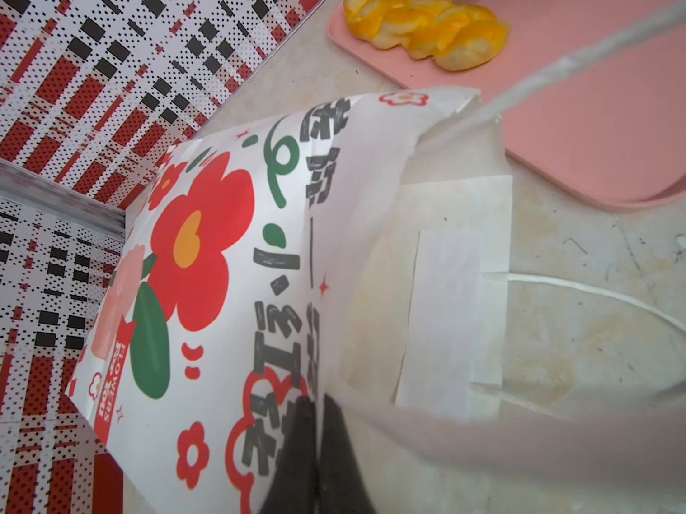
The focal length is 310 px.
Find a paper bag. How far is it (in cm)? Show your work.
Position in the image: (215, 338)
Endpoints: (135, 486), (335, 100)
Size in pixels = √((335 - 135)² + (486 - 100)²) = 435 px
Actual size ≈ 19.1 cm
Depth = focal length · actual size / size in pixels = 310 · 19.1 / 435 = 13.6 cm
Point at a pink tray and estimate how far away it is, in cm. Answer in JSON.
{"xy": [631, 133], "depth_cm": 18.6}
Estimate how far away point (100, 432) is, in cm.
16.9
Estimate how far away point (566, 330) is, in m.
0.175
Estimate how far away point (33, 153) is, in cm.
47.0
